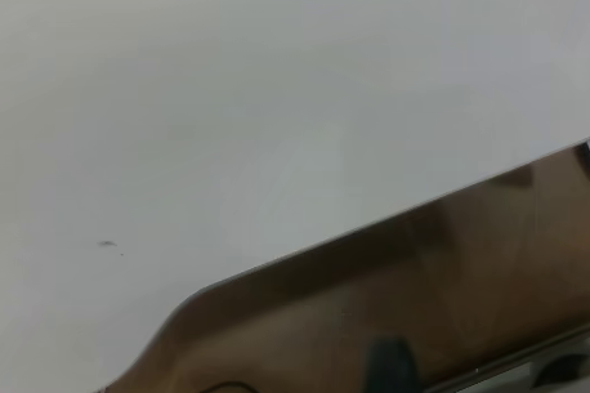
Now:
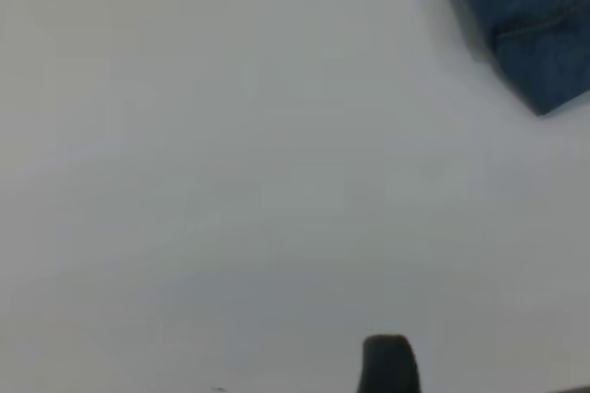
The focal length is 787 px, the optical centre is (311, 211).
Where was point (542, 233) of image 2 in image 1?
[442, 2]
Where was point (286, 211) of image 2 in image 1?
[136, 10]
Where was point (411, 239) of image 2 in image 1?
[293, 28]
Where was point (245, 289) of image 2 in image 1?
[102, 117]
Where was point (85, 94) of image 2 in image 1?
out of view
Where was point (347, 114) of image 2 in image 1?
out of view
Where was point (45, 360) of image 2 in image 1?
out of view
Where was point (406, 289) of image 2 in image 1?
[293, 92]
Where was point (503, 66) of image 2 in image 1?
out of view
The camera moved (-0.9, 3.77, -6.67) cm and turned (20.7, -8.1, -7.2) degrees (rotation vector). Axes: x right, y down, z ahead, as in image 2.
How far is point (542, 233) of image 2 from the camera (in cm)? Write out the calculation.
Same point in image 1: (442, 2)
Lens distortion: small
With the camera's turn undone = (442, 2) rotated by (-20.7, 8.1, 7.2) degrees = (564, 314)
Shift in y = 314 - 233 = 81 px
Pixels from centre = 314 - 211 = 103 px
Depth = (focal length * move down - pixels from centre * move ahead) / shift = (787 * 3.77 - 103 * (-6.67)) / 81 = (2966.99 - (-687.01)) / 81 = 3654 / 81 = 45.1 cm
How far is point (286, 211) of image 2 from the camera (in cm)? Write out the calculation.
Same point in image 1: (136, 10)
Lens distortion: small
With the camera's turn undone = (136, 10) rotated by (-20.7, 8.1, 7.2) degrees = (262, 287)
Shift in y = 287 - 211 = 76 px
Pixels from centre = 287 - 211 = 76 px
Depth = (focal length * move down - pixels from centre * move ahead) / shift = (787 * 3.77 - 76 * (-6.67)) / 76 = (2966.99 - (-506.92)) / 76 = 3473.91 / 76 = 45.7 cm
